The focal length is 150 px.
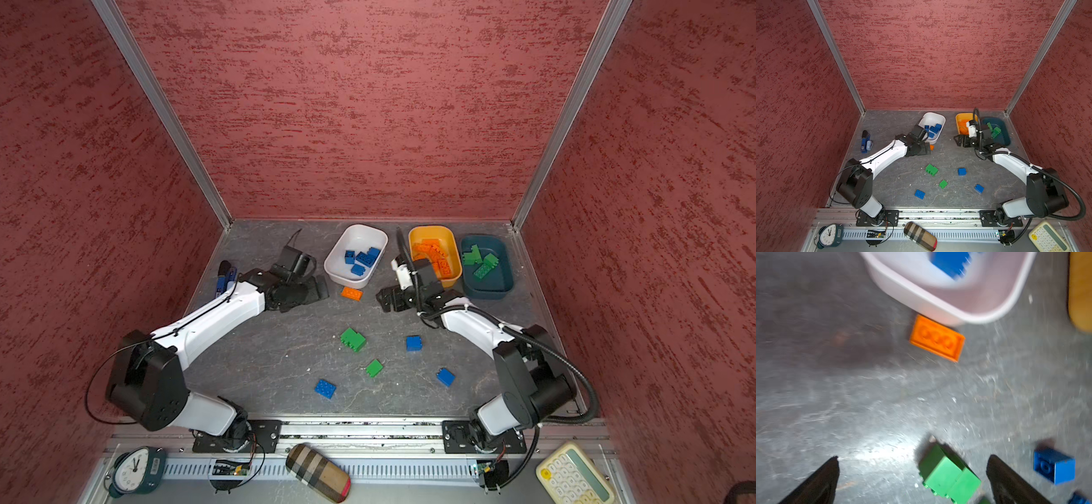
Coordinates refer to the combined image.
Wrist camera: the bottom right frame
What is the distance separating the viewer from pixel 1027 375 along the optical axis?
0.24 meters

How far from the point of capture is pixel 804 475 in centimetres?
16.7

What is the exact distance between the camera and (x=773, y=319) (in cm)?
14.9

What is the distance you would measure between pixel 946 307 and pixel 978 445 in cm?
18.9

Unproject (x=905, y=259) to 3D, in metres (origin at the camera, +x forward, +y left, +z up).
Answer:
(0.181, 0.022, 0.133)

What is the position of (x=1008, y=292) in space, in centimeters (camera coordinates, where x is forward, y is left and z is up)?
(15.3, -8.2, 7.8)

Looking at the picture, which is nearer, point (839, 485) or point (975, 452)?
point (839, 485)

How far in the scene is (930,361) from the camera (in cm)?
20.0

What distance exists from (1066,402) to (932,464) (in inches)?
9.94

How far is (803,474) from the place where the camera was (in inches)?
6.57

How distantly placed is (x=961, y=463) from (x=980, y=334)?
0.537 ft

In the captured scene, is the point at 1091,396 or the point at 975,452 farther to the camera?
the point at 1091,396

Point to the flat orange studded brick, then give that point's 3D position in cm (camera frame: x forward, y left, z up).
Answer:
(937,339), at (19.1, -1.6, 4.6)

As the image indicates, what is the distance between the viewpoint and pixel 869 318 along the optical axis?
0.577 ft

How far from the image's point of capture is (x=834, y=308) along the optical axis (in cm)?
16.5

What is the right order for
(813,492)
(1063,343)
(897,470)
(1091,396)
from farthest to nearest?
(1091,396) → (1063,343) → (897,470) → (813,492)

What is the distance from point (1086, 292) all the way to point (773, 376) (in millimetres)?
412

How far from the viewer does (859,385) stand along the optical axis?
0.582 ft
